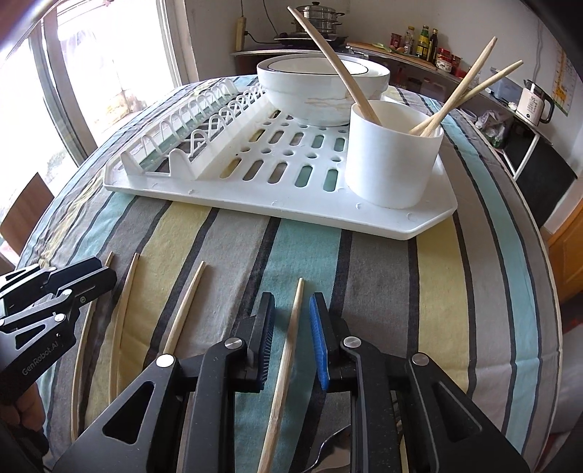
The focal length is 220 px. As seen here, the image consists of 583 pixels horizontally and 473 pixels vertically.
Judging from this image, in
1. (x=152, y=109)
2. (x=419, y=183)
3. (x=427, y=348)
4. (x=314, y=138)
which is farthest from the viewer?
(x=152, y=109)

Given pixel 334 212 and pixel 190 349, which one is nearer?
pixel 190 349

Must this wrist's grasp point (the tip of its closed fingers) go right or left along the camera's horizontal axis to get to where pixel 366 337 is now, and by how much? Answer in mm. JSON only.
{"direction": "right", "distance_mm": 42}

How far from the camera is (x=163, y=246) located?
15.4 cm

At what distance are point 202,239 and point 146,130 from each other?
0.25 metres

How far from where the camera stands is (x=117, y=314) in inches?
4.73

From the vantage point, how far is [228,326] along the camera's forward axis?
12.0 cm

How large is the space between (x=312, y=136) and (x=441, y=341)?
222 millimetres

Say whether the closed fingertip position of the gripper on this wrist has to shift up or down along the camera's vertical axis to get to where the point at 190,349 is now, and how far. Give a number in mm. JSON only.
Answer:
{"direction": "down", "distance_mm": 25}

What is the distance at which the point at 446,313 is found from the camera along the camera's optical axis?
0.385ft

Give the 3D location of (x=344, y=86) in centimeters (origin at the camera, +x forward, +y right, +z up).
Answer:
(16.5, 5.0, 14.5)

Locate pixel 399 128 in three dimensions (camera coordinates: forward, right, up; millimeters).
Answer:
(140, 84, 88)

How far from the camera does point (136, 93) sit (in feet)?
6.51

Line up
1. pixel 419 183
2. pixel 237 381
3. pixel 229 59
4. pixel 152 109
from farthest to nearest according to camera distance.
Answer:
pixel 229 59
pixel 152 109
pixel 419 183
pixel 237 381

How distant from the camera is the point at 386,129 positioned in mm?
107

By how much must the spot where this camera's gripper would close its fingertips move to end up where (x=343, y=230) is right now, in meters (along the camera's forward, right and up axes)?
(0.026, 0.036, 0.046)

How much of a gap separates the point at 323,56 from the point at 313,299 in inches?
12.27

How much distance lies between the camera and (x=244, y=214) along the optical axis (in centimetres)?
16.6

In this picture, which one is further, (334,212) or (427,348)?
(334,212)

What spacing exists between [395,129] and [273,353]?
0.17m

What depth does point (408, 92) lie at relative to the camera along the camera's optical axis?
1.170 ft

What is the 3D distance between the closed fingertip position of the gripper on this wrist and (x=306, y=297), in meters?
0.01

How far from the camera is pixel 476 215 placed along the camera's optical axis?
163 mm

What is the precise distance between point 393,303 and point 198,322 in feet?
0.39

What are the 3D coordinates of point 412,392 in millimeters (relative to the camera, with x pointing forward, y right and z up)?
(50, 38, -45)

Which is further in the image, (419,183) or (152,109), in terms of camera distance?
(152,109)

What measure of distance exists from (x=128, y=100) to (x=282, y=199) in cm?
383.2
